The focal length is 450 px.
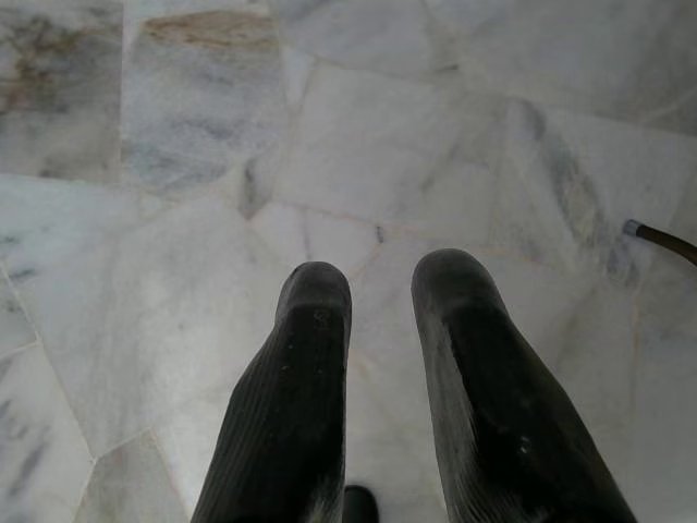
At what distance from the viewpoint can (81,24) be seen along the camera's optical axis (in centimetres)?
89.9

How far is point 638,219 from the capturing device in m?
0.782

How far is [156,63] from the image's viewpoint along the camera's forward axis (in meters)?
0.864

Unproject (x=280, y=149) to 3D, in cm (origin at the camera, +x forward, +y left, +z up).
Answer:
(80.1, 13.7, 21.1)

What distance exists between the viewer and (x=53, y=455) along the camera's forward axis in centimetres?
64.8

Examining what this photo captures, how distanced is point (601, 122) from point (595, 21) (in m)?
0.245

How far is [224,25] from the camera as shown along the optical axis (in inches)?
35.25

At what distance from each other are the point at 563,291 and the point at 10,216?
959mm

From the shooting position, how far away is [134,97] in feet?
2.752

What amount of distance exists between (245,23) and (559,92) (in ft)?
2.129

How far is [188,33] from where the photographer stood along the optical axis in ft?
2.914

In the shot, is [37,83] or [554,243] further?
[37,83]

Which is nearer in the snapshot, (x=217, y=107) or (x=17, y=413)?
(x=17, y=413)

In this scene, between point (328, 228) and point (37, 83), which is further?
point (37, 83)

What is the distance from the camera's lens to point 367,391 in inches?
26.55

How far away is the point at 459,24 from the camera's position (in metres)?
0.911

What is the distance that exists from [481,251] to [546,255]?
0.361 feet

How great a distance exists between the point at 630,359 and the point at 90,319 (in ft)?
2.841

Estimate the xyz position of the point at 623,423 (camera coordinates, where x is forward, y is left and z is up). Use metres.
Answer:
(0.674, -0.409, -0.240)

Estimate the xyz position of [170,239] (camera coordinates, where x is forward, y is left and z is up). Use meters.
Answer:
(0.747, 0.316, 0.046)

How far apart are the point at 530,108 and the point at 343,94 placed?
0.365 metres
